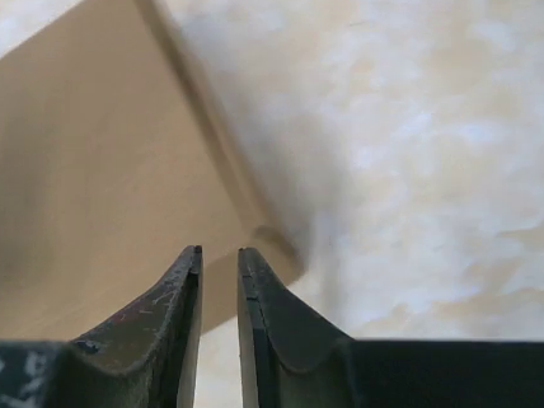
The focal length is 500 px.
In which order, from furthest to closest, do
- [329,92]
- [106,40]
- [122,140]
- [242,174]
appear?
[329,92], [106,40], [122,140], [242,174]

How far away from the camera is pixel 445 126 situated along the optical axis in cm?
26.3

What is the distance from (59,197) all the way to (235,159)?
9.3cm

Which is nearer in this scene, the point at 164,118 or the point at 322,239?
the point at 164,118

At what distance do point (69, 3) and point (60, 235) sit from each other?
22.4 centimetres

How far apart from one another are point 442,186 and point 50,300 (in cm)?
19.8

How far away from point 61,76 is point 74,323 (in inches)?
5.31

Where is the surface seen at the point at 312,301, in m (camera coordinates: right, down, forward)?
(0.020, 0.049, 0.255)

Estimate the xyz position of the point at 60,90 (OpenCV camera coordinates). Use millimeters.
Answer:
(-115, -62, 261)

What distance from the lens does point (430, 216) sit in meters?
0.252

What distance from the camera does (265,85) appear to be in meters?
0.299

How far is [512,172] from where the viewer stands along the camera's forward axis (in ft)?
0.815

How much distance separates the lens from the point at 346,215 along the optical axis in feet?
0.864

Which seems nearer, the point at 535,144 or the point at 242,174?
the point at 242,174

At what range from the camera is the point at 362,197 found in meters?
0.264

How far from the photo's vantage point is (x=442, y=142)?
0.857 feet

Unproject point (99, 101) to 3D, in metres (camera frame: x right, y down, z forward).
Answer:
(-0.089, -0.054, 0.251)

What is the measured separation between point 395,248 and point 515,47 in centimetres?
12.2

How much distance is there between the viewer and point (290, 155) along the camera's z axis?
0.282m

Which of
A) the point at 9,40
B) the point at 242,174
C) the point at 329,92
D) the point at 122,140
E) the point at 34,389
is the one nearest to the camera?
the point at 34,389

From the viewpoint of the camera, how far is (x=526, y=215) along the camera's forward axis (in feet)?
0.791

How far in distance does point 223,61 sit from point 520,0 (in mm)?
168

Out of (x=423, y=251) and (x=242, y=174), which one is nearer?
(x=242, y=174)
